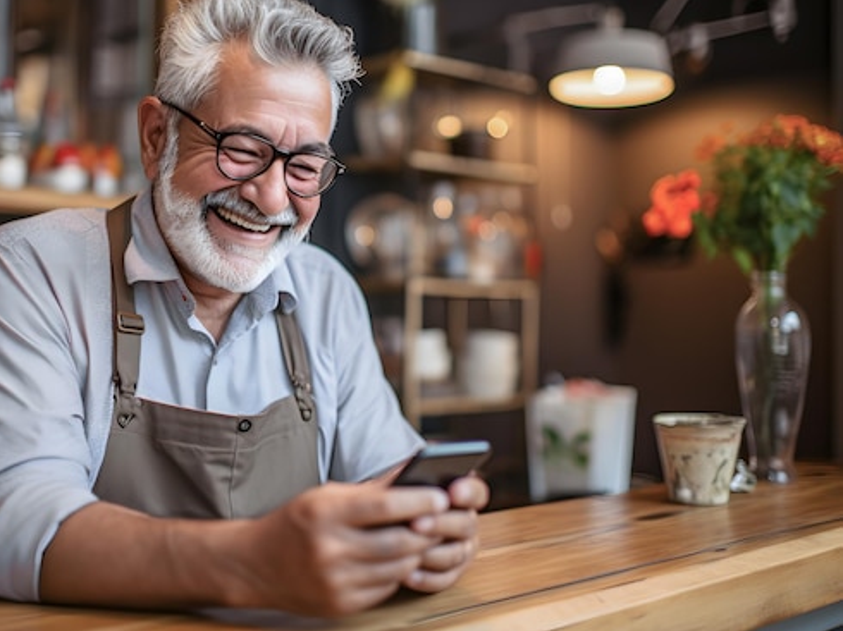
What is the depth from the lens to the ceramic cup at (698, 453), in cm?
168.6
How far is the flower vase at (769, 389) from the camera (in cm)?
193.4
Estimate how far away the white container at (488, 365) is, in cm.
404.3
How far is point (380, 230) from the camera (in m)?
3.814
